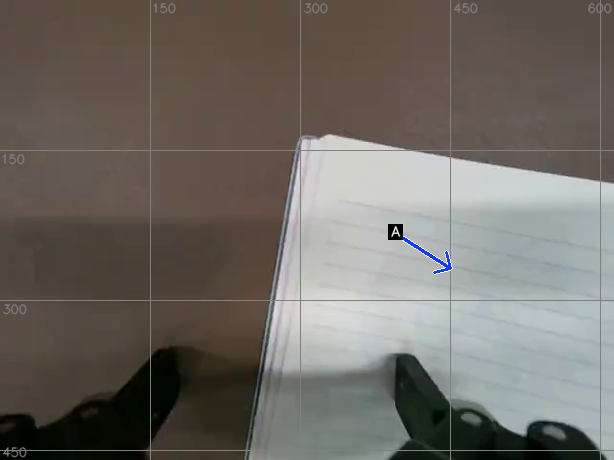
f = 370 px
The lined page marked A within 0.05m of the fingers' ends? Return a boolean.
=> false
